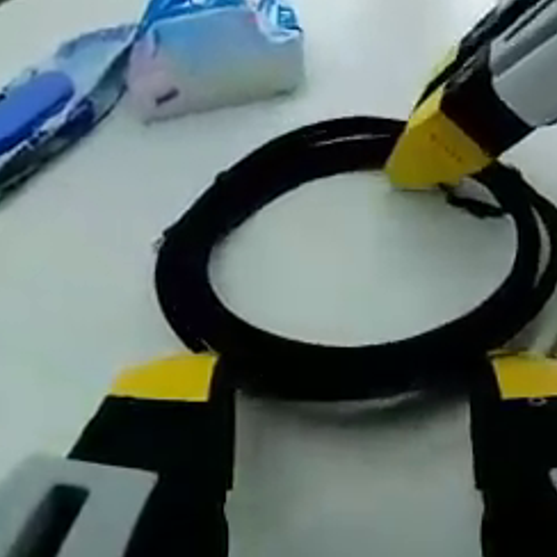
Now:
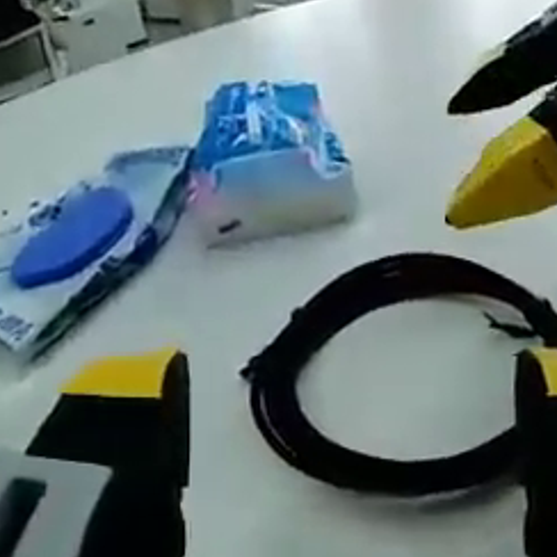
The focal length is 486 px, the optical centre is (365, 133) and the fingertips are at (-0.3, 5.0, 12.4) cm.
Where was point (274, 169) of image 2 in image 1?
[216, 30]
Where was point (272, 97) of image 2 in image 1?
out of view
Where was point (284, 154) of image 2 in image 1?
[226, 12]
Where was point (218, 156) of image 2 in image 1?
[157, 17]
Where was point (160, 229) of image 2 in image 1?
[99, 105]
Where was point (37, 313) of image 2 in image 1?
out of view
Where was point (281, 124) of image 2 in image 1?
out of view
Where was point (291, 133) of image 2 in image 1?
out of view
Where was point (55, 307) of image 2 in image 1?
out of view
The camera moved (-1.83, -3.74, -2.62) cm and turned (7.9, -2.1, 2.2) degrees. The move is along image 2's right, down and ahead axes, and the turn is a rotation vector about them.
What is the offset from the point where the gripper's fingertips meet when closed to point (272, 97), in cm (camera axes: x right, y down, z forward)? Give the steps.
Same point in image 1: out of view, so can't triangulate
Depth by eye ≈ 33.0 cm
Right of the camera = (x − centre x) × depth / focal length = (272 − 365) × 33.0 / 486 = -6.3 cm
Down from the camera = (y − centre y) × depth / focal length = (97 − 133) × 33.0 / 486 = -2.4 cm
Offset = (right, down, depth) − fingertips = (-6.3, -2.4, 33.0) − (-0.3, 5.0, 12.4) = (-6.0, -7.4, 20.6) cm
Would the fingertips close on that exact spot? no
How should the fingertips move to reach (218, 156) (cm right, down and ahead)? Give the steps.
Same point in image 1: (157, 17)
Lens distortion: too large to triangulate
Depth by eye ≈ 28.1 cm
Right of the camera ≈ -8.8 cm
Down from the camera ≈ 1.4 cm
Offset = (right, down, depth) − fingertips = (-8.8, 1.4, 28.1) − (-0.3, 5.0, 12.4) = (-8.5, -3.6, 15.7) cm
Would the fingertips close on that exact spot? no
